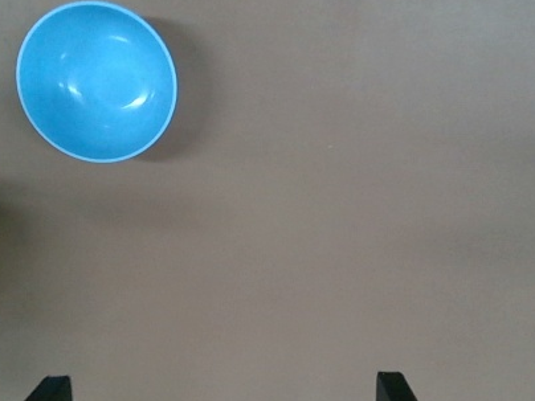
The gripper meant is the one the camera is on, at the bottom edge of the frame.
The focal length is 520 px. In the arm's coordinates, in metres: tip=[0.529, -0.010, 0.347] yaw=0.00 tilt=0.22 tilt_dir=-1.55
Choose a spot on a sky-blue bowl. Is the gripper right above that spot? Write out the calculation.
Sky-blue bowl: at (94, 68)
Where the gripper would land: (246, 144)
Error right in the picture ≈ -0.138 m
Error up in the picture ≈ 0.076 m
Picture right, in the arm's axes = (cos(yaw), sin(yaw)) = (cos(0.00), sin(0.00)) = (1.000, 0.000)
Picture up, in the arm's axes = (-sin(yaw), cos(yaw)) = (0.000, 1.000)
Move = error right · picture right + error up · picture up = -0.138 · (1.000, 0.000) + 0.076 · (0.000, 1.000) = (-0.138, 0.076) m
New position = tip + move = (0.529, -0.010) + (-0.138, 0.076) = (0.391, 0.066) m
Distance to move = √((-0.138)² + 0.076²) = 0.158 m
Lined up (within 0.02 m)? 0.158 ≥ 0.02, so no
